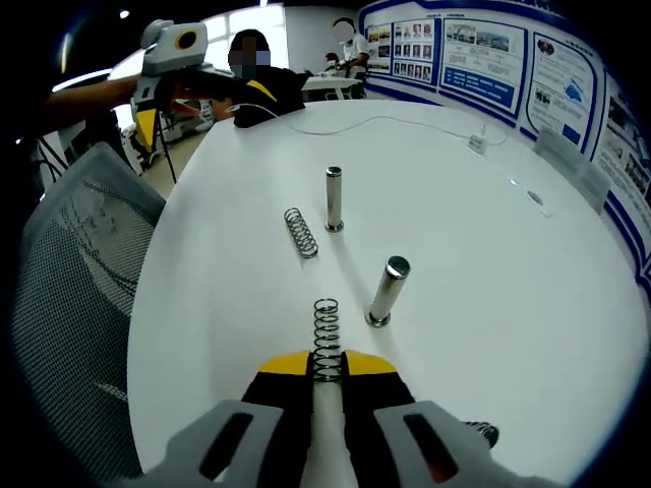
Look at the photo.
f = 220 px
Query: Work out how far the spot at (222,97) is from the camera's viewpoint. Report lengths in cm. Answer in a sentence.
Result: The spot at (222,97) has a depth from the camera of 18.4 centimetres.
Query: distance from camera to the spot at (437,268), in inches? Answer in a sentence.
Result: Along the camera's viewing axis, the spot at (437,268) is 6.3 inches out.
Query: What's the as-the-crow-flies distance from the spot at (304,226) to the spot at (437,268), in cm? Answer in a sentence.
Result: The actual distance between the spot at (304,226) and the spot at (437,268) is close to 11.9 centimetres.
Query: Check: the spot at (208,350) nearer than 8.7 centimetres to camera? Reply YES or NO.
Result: NO
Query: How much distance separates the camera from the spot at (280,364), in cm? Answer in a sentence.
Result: The distance from the camera to the spot at (280,364) is 8.8 centimetres.
